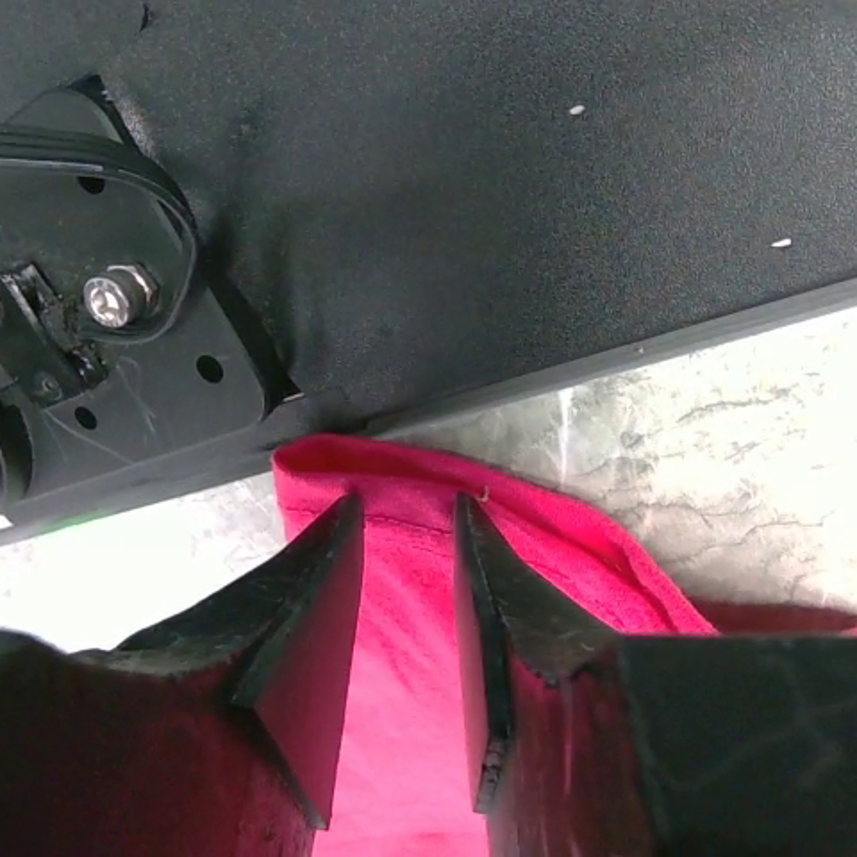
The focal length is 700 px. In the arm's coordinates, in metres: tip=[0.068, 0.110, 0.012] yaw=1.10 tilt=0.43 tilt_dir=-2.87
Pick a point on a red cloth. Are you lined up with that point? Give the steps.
Red cloth: at (402, 804)
Spot straight below the gripper: (405, 512)
Error right in the picture: about -0.004 m
Error up in the picture: about -0.112 m
Picture right, in the arm's axes = (cos(yaw), sin(yaw)) = (cos(1.10), sin(1.10)) = (0.454, 0.891)
Picture up, in the arm's axes = (-sin(yaw), cos(yaw)) = (-0.891, 0.454)
Move = error right * picture right + error up * picture up = -0.004 * (0.454, 0.891) + (-0.112) * (-0.891, 0.454) = (0.098, -0.054) m
Target = tip + move = (0.068, 0.110) + (0.098, -0.054) = (0.166, 0.056) m
Length of the move = sqrt(0.098^2 + (-0.054)^2) = 0.112 m
Lined up (within 0.02 m)? 0.112 >= 0.02, so no
